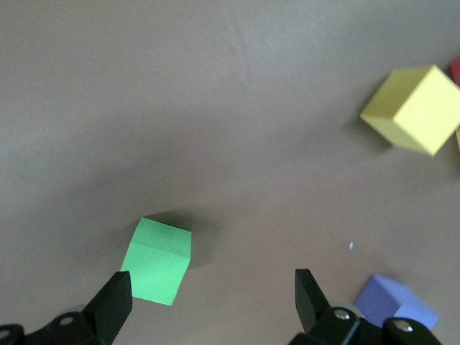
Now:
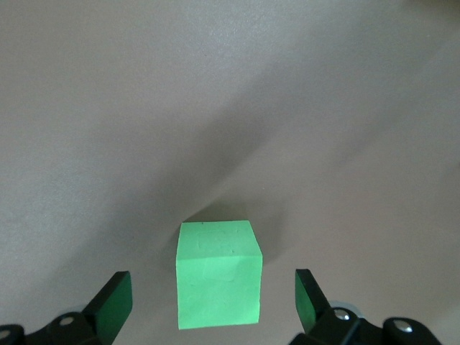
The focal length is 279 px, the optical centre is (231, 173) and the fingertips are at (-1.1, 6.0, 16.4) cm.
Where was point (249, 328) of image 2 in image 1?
[162, 308]
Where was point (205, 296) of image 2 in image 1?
[140, 274]
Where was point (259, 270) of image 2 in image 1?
[184, 269]
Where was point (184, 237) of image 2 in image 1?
[141, 228]
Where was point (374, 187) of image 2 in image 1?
[288, 238]
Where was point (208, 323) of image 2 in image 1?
[135, 294]
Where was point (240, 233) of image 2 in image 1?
[181, 239]
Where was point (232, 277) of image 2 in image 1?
[164, 267]
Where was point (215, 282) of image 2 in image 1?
[151, 266]
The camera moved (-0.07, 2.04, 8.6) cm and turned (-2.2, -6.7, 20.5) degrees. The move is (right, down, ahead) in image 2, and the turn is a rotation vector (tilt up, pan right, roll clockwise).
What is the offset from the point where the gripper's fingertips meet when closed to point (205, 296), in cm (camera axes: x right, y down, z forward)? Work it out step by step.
Same point in image 1: (140, 274)
Lens distortion: small
With the camera's turn undone = (140, 274) rotated by (2.2, 6.7, -20.5) degrees = (213, 279)
Disparity in y = 279 - 296 = -17 px
Pixels from centre = 279 - 173 = 106 px
Depth = (focal length · move down - pixels from centre · move ahead) / disparity = (279 · 2.04 - 106 · 8.6) / (-17) = (569.16 - 911.6) / (-17) = -342.44 / (-17) = 20.1 cm
Right of the camera = (x - centre x) · depth / focal length = (205 - 231) · 20.1 / 279 = -1.9 cm
Down from the camera = (y - centre y) · depth / focal length = (296 - 173) · 20.1 / 279 = 8.9 cm
Offset = (right, down, depth) - fingertips = (-1.9, 8.9, 20.1) - (-1.1, 6.0, 16.4) = (-0.8, 2.9, 3.7) cm
Would the fingertips close on that exact spot? no
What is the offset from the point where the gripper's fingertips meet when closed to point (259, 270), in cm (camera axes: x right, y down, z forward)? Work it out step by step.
Same point in image 1: (184, 269)
Lens distortion: small, but the parallax is too slight for a reliable depth
Depth by eye ≈ 19.8 cm
Right of the camera = (x - centre x) · depth / focal length = (259 - 231) · 19.8 / 279 = 2.0 cm
Down from the camera = (y - centre y) · depth / focal length = (270 - 173) · 19.8 / 279 = 6.9 cm
Offset = (right, down, depth) - fingertips = (2.0, 6.9, 19.8) - (-1.1, 6.0, 16.4) = (3.1, 0.9, 3.4) cm
Would the fingertips close on that exact spot? no
